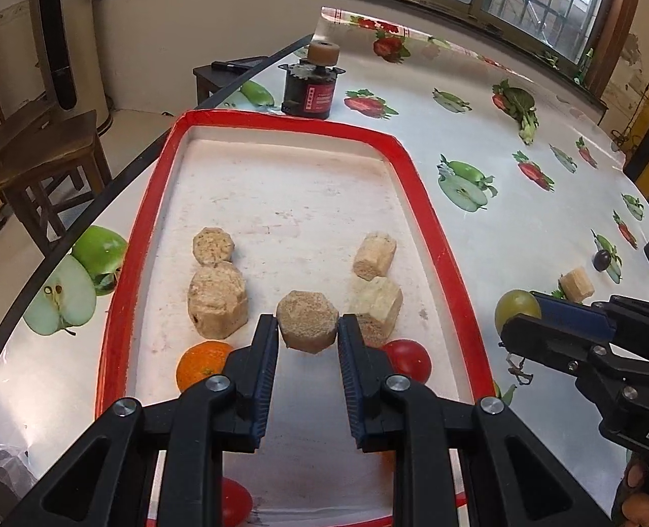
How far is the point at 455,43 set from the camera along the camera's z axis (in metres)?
1.00

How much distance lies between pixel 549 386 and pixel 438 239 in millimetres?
155

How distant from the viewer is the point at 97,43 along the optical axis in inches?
45.19

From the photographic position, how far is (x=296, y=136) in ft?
0.89

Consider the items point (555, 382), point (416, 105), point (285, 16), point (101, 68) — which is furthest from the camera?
point (101, 68)

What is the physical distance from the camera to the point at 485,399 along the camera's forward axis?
0.07 m

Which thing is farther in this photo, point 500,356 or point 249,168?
point 249,168

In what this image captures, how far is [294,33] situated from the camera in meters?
1.12

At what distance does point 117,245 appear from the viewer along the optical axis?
182 mm

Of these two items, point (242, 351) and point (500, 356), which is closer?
point (242, 351)

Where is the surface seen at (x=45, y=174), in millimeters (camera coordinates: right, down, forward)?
(-814, -246, 615)

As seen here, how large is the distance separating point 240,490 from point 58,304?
15.4 centimetres

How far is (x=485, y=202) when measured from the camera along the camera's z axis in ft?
0.99

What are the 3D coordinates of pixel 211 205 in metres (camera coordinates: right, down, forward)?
(-0.084, -0.043, 0.218)

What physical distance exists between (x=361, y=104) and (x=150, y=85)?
5.574 ft

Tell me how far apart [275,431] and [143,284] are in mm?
115

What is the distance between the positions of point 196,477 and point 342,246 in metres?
0.19

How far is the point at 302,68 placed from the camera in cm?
29.8

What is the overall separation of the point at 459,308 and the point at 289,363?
0.11m

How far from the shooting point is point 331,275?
20.8 centimetres

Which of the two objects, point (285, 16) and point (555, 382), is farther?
point (285, 16)

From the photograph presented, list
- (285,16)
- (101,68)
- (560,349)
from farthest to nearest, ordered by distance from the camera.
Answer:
(101,68) → (285,16) → (560,349)

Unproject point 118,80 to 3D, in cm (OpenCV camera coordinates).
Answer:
(-127.1, -112.0, 138.0)
